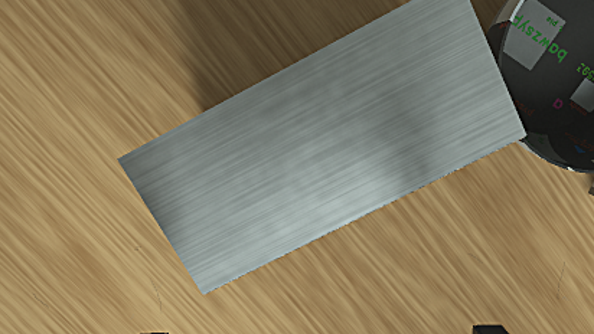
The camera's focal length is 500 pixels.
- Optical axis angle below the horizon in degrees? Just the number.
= 78
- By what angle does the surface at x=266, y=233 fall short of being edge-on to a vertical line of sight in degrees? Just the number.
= 90
